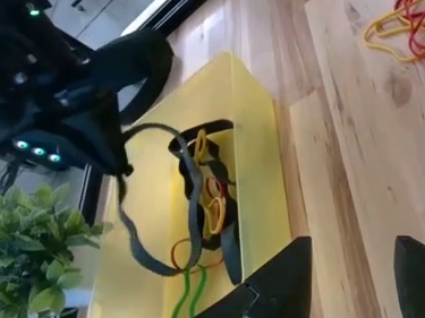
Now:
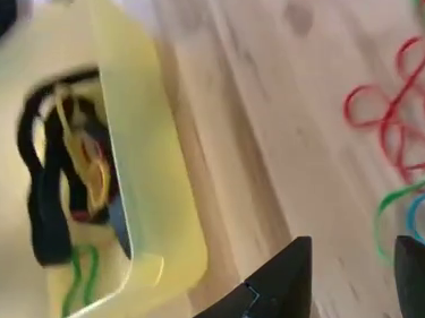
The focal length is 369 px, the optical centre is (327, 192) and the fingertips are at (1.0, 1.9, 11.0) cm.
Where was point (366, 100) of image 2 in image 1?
out of view
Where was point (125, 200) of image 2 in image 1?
[242, 233]
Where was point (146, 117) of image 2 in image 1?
[261, 164]
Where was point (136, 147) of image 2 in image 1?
[253, 191]
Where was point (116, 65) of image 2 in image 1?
[245, 121]
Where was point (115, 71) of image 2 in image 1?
[244, 127]
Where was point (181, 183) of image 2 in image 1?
[282, 224]
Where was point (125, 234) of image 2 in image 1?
[234, 263]
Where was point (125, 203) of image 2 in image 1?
[242, 235]
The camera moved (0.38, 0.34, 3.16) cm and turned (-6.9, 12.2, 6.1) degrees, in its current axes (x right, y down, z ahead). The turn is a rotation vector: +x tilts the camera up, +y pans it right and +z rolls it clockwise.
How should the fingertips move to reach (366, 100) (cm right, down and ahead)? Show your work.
Same point in image 1: out of view, so can't triangulate
Depth by eye ≈ 22.4 cm
Right of the camera = (x − centre x) × depth / focal length = (366 − 327) × 22.4 / 369 = 2.4 cm
Down from the camera = (y − centre y) × depth / focal length = (100 − 192) × 22.4 / 369 = -5.6 cm
Offset = (right, down, depth) − fingertips = (2.4, -5.6, 22.4) − (1.0, 1.9, 11.0) = (1.4, -7.5, 11.4) cm
Is that point where the fingertips would close? no
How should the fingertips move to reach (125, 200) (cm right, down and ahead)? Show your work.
Same point in image 1: (242, 233)
Lens distortion: small
Corrected for the turn = (242, 233) rotated by (6.9, -12.2, -6.1) degrees = (158, 203)
Disparity in x = 158 − 125 = 33 px
Pixels from centre = 158 − 327 = -169 px
Depth = (focal length × move right − pixels from centre × move ahead) / disparity = (369 × 0.38 − (-169) × 3.16) / 33 = (140.22 − (-534.04)) / 33 = 674.26 / 33 = 20.4 cm
Right of the camera = (x − centre x) × depth / focal length = (125 − 327) × 20.4 / 369 = -11.2 cm
Down from the camera = (y − centre y) × depth / focal length = (200 − 192) × 20.4 / 369 = 0.4 cm
Offset = (right, down, depth) − fingertips = (-11.2, 0.4, 20.4) − (1.0, 1.9, 11.0) = (-12.2, -1.5, 9.4) cm
Is that point where the fingertips would close? no
